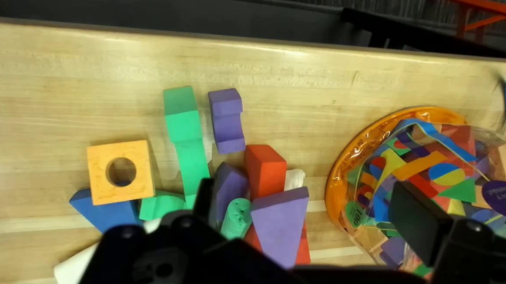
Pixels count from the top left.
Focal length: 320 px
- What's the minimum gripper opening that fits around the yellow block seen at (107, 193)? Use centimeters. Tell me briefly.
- roughly 7.5 centimetres
